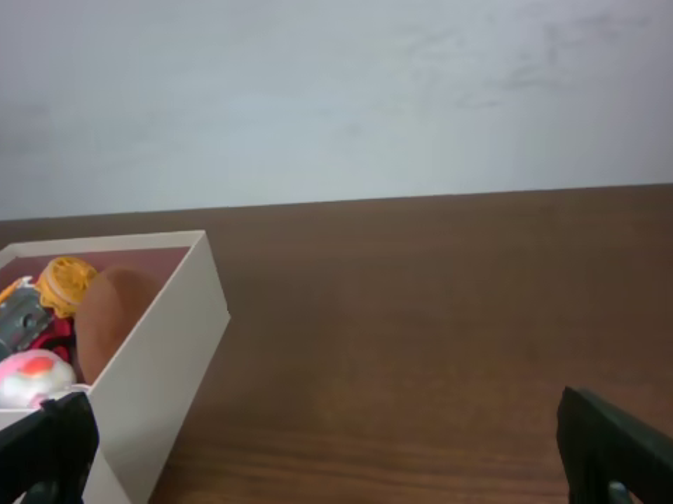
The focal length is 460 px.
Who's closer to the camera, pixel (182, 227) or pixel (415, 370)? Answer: Pixel (415, 370)
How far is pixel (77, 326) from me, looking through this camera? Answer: 321 mm
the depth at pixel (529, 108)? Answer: 551 mm
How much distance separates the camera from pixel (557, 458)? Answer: 269 mm
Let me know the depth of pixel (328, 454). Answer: 287 mm
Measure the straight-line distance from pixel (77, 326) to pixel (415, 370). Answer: 250 mm
